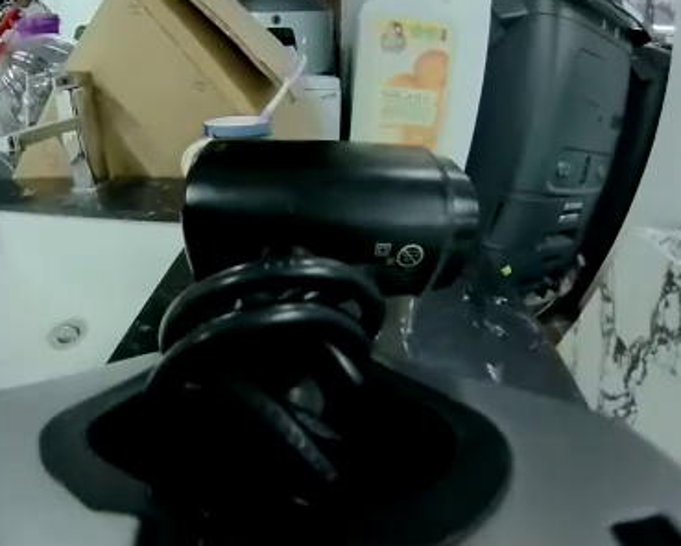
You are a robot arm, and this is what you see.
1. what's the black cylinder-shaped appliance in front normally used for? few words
Drying hair
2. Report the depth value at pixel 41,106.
Close to 12.5 inches.
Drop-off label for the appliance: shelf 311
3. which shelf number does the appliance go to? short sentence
It goes to shelf 311.
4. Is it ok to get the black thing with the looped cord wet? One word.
No
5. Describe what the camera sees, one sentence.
A black hair dryer with a looped cord is right in front of the camera, with a white sink to the left and a cardboard box, a bottle with an orange label and a dark plastic bin behind it.
